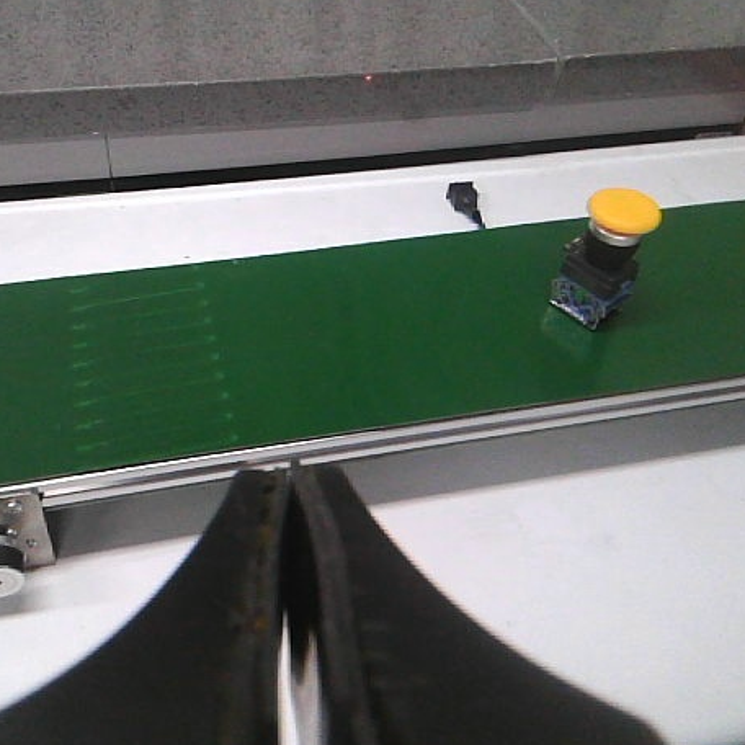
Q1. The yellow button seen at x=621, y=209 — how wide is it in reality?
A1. 1.4 in

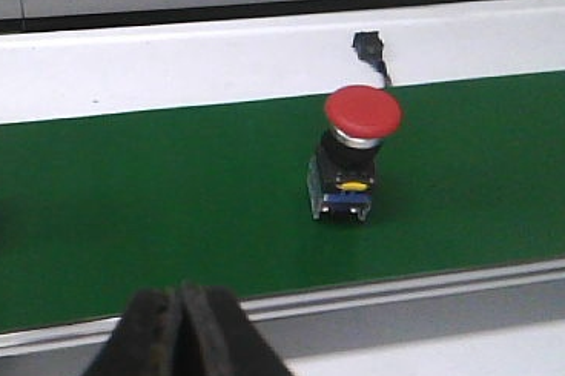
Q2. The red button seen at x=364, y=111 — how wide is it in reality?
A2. 1.4 in

